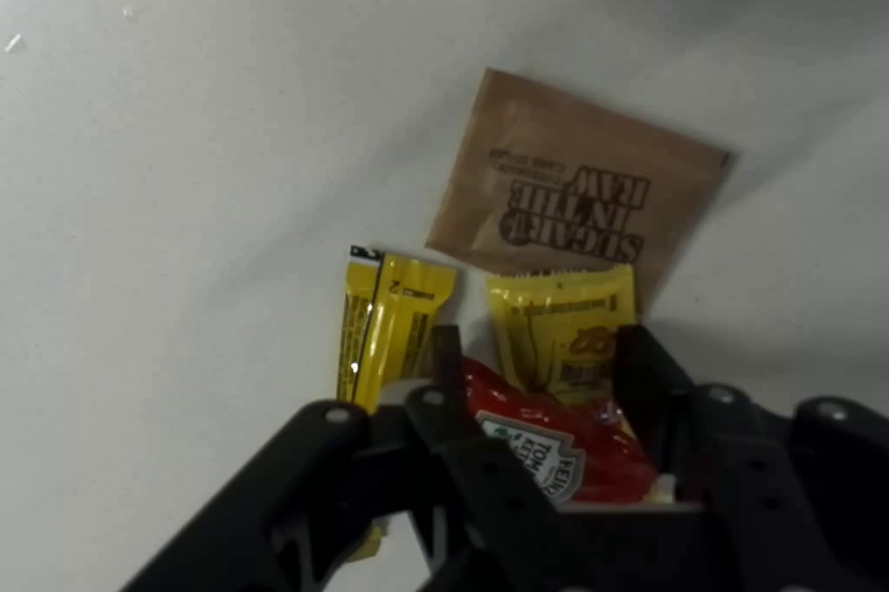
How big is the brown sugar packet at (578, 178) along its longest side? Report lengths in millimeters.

64 mm.

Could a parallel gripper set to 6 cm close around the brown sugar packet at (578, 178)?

Yes.

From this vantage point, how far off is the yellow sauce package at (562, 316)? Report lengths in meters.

0.172 m.

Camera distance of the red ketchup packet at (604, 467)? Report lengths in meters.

0.180 m.

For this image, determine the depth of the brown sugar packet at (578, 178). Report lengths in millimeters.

162 mm.

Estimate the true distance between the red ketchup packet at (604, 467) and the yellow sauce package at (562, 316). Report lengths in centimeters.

4.6 cm.

